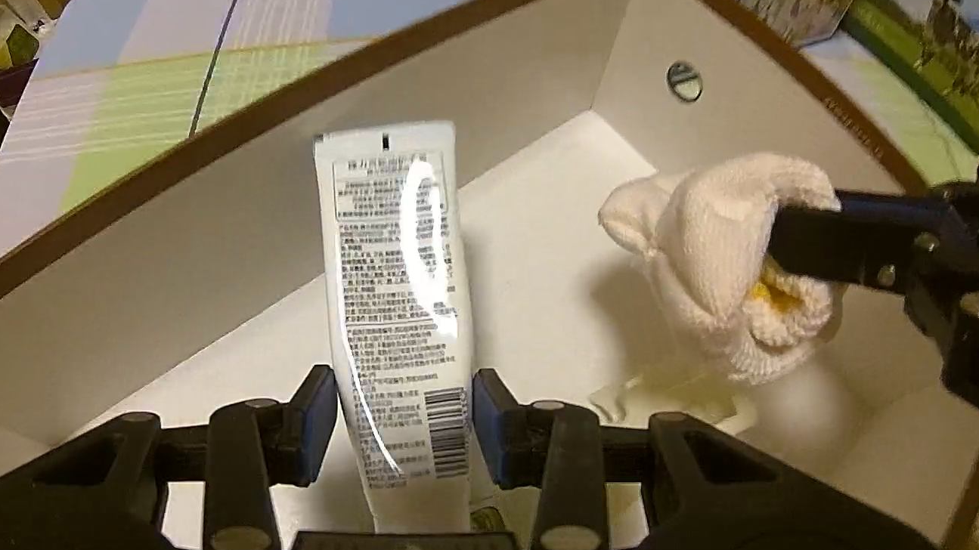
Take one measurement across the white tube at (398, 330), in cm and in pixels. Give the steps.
Physical size ≈ 3.9 cm
Opposite edges: (330, 337), (470, 324)
Size in the image = √((470 - 330)² + (337 - 324)²) = 141 px
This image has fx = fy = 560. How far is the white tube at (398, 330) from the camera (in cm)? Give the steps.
Depth = focal length · physical size / size in the image = 560 · 3.9 / 141 = 15.5 cm
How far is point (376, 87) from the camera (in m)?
0.179
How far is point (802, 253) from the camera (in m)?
0.119
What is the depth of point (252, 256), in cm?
20.7
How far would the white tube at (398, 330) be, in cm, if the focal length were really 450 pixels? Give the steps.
Depth = focal length · physical size / size in the image = 450 · 3.9 / 141 = 12.4 cm
